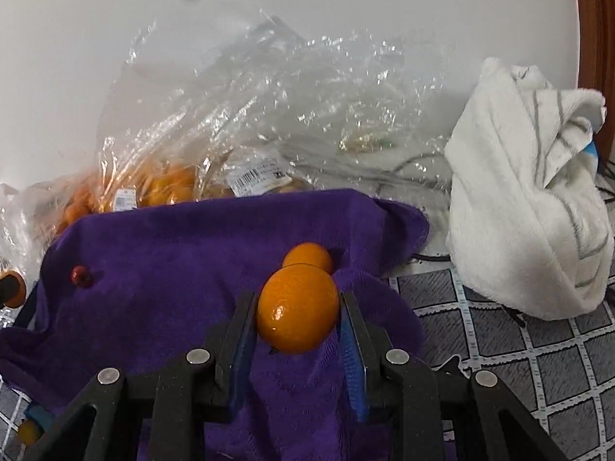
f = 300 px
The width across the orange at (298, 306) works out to 0.03 m.
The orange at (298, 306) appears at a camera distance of 0.10 m.
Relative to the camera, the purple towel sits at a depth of 0.11 m.
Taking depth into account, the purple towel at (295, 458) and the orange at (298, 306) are 0.09 m apart.
